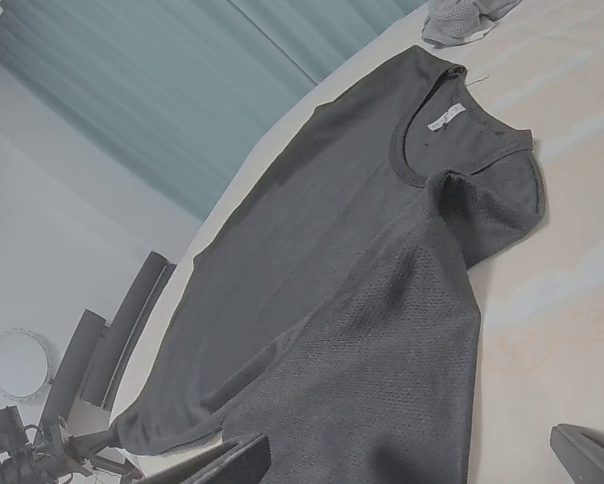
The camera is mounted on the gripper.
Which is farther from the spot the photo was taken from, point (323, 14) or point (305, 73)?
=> point (305, 73)
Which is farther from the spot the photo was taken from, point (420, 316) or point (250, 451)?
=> point (420, 316)
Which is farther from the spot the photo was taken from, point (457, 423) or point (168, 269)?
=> point (168, 269)
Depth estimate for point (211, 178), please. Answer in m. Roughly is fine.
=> around 2.4 metres
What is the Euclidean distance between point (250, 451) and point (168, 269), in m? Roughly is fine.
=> around 2.6 metres
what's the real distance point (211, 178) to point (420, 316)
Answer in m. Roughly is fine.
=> around 2.5 metres
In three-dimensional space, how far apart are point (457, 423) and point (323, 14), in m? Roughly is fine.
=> around 1.8 metres
